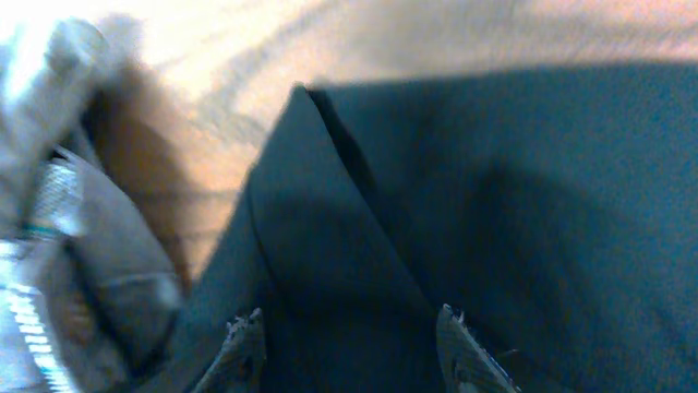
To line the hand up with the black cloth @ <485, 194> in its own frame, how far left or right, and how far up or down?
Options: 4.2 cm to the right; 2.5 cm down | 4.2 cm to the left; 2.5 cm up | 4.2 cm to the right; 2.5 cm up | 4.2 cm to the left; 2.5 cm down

4.2 cm to the right; 2.5 cm up

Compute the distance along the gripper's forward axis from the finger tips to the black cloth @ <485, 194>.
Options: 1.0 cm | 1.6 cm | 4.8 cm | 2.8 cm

2.8 cm

